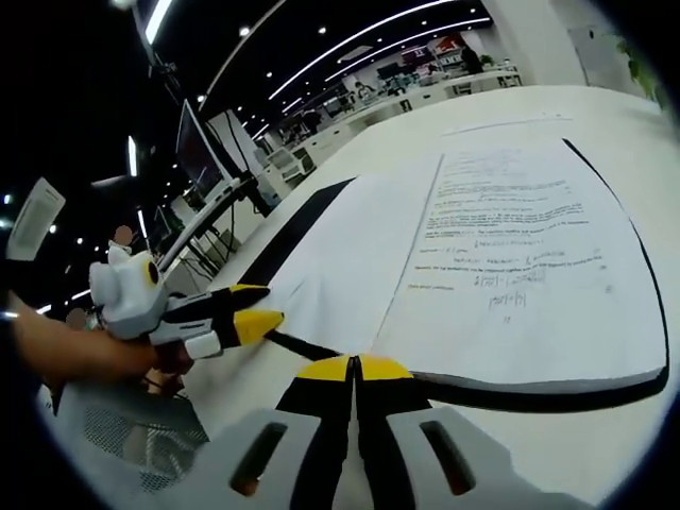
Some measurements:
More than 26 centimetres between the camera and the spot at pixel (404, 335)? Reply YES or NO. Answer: NO
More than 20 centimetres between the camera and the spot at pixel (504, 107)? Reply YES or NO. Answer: YES
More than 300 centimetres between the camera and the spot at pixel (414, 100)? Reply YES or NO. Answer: NO
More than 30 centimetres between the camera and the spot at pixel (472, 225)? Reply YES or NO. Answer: NO
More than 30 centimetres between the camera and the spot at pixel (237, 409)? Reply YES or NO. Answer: NO
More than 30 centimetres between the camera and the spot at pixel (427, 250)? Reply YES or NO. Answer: NO
